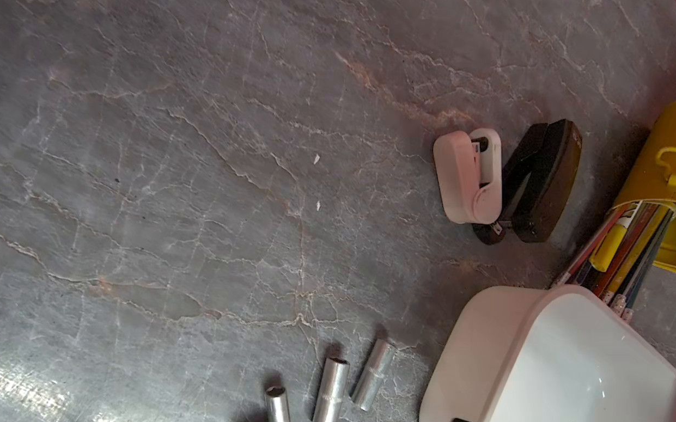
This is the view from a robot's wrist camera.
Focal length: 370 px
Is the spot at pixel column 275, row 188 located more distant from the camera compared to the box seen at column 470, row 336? no
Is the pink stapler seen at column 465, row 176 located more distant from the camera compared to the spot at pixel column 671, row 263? no
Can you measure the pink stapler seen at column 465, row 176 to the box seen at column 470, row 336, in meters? 0.110 m
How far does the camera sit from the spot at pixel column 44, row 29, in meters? 0.177 m
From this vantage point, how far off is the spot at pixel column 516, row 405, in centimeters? 34.8 cm
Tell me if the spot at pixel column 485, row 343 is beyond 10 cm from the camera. yes
